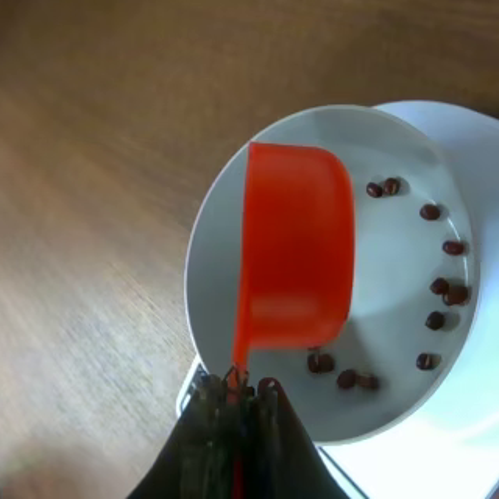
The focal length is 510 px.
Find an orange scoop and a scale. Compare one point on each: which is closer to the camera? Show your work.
Orange scoop: at (295, 278), depth ~ 10.3 cm
Scale: at (445, 454), depth ~ 19.6 cm
Compare the depths: 10.3 < 19.6
Closer: orange scoop
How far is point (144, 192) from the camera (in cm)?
38.8
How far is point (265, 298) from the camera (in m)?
0.103
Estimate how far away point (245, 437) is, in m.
0.075
